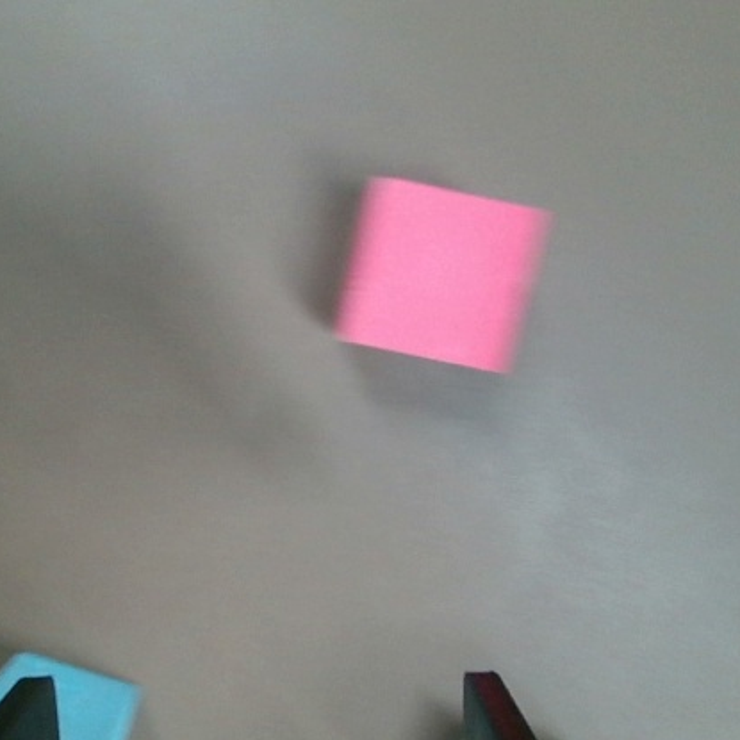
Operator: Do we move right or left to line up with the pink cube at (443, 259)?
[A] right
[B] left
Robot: A
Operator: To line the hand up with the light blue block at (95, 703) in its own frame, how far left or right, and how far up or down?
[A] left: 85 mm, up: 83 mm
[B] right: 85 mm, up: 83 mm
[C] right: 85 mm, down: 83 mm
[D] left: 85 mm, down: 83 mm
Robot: D
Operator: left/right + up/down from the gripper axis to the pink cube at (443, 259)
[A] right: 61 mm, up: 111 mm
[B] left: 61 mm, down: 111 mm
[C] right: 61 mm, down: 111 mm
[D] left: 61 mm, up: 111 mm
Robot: A
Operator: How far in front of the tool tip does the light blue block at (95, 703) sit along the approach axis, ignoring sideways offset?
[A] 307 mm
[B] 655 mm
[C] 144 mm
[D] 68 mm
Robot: C
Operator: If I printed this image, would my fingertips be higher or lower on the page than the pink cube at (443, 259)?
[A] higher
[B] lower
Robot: B
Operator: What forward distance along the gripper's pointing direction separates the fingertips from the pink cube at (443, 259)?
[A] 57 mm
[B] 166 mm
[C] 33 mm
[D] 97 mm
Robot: D
